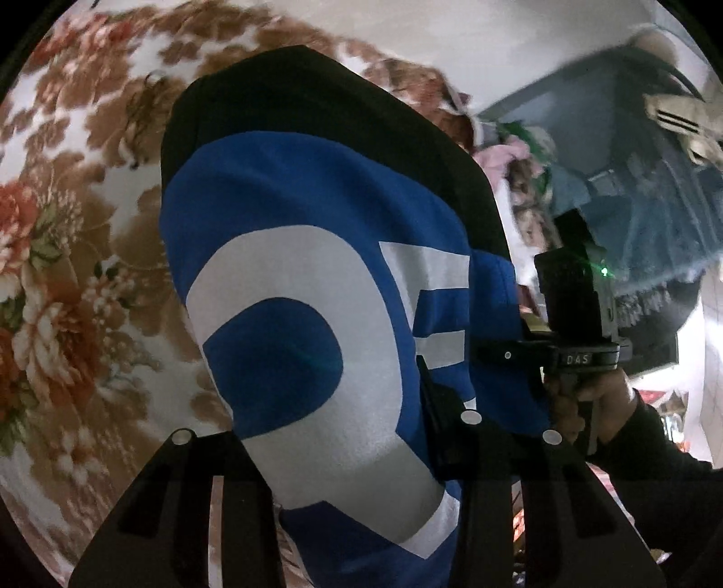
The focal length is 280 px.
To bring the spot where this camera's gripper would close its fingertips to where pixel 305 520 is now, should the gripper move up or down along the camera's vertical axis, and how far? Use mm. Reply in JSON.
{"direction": "down", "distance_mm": 21}

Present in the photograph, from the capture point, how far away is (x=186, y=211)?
0.227 feet

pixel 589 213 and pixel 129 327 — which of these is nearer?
pixel 129 327

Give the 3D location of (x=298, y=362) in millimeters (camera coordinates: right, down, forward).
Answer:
(-17, 15, 66)

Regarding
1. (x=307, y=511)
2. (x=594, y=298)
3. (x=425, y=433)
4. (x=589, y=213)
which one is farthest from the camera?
(x=589, y=213)

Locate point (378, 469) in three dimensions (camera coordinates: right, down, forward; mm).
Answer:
(3, 45, 64)

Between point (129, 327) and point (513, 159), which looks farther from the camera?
point (513, 159)

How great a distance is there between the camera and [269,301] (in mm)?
67

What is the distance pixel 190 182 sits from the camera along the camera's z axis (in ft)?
0.228

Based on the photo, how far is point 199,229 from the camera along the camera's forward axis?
68mm

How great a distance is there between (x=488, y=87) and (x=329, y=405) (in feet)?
3.846

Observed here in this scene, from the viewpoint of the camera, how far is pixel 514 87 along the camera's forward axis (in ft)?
2.486

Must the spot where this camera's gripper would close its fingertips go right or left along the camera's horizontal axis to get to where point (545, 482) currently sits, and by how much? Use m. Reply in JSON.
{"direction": "right", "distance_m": 0.048}

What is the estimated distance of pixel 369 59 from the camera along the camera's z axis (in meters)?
0.517

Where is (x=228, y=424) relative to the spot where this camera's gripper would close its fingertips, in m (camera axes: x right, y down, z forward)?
(-0.141, 0.093, 0.110)

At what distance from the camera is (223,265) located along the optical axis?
0.067 meters

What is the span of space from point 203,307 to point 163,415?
0.765ft

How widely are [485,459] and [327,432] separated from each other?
42 millimetres

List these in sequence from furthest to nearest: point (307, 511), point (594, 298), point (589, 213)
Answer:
point (589, 213)
point (594, 298)
point (307, 511)

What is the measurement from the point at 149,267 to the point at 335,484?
286 mm

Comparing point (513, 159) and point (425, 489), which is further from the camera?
point (513, 159)

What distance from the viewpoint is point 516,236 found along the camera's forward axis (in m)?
0.845

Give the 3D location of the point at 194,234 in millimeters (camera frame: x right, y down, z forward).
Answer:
(-50, -19, 68)

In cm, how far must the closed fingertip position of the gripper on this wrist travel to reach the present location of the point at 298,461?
7.3

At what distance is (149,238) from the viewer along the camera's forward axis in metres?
0.229

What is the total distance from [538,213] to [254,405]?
44.29 inches
